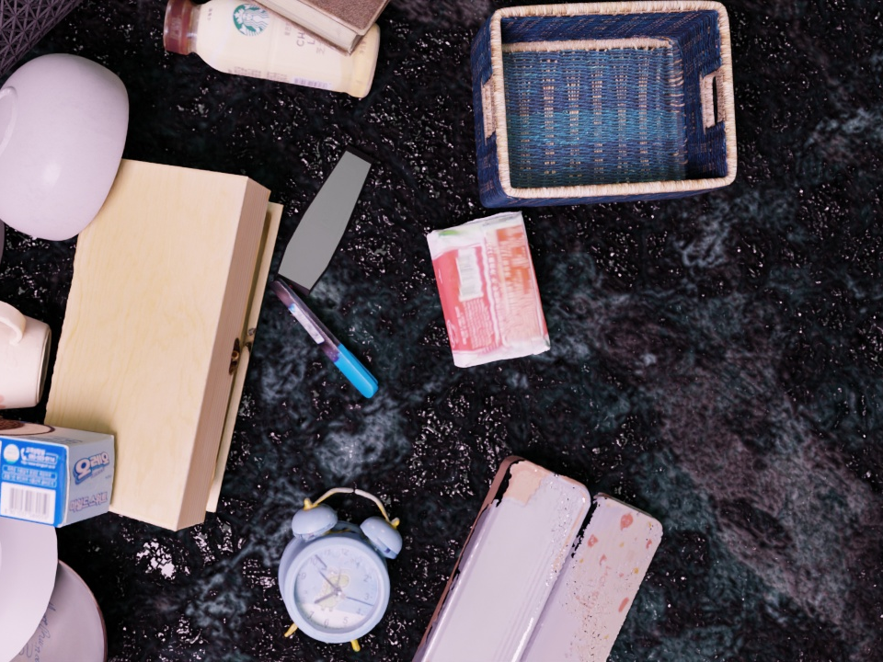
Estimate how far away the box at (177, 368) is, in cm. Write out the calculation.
Endpoints: (191, 169), (114, 513)
Actual span ≈ 26.9 cm
Span in the image = √((191 - 114)² + (513 - 169)²) = 353 px
Focal length ≈ 840 px
Distance = focal length × actual span / span in the image = 840 × 26.9 / 353 = 64.0 cm
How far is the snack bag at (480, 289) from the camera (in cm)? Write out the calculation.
Endpoints: (473, 220), (504, 359)
Actual span ≈ 11.5 cm
Span in the image = √((504 - 473)² + (359 - 220)²) = 142 px
Distance = focal length × actual span / span in the image = 840 × 11.5 / 142 = 68.0 cm
